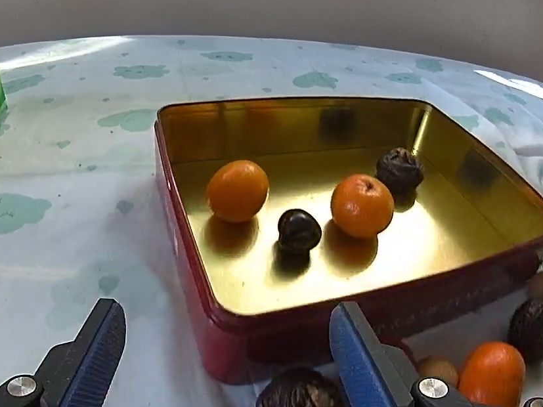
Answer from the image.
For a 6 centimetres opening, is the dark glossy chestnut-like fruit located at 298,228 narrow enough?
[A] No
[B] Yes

[B]

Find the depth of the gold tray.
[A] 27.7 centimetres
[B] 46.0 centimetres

[A]

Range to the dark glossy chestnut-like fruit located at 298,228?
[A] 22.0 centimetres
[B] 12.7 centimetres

[A]

